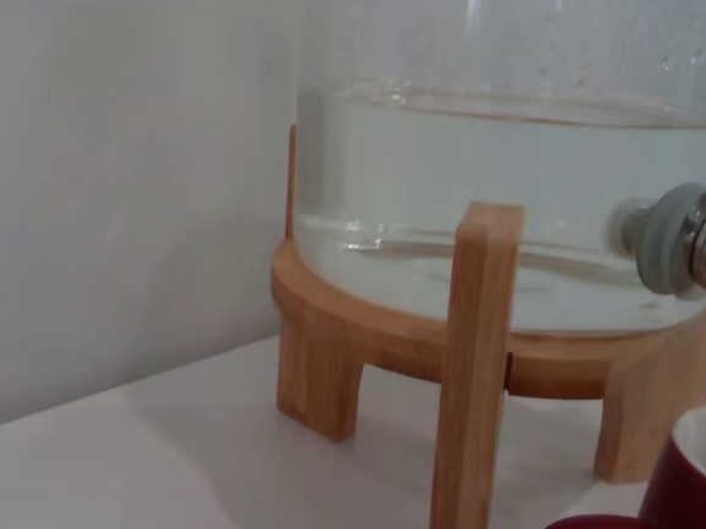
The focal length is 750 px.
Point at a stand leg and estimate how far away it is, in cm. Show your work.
Location: (477, 363)
Edge pixels: (445, 363), (505, 370)
Apparent size = sqrt((505 - 445)**2 + (370 - 363)**2) = 60 px
True size ~ 1.6 cm
Distance = focal length * true size / apparent size = 750 * 1.6 / 60 = 20.0 cm
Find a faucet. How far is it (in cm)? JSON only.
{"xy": [690, 245], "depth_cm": 21.8}
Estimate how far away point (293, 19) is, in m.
0.41
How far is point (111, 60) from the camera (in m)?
0.35
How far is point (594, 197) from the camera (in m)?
0.23
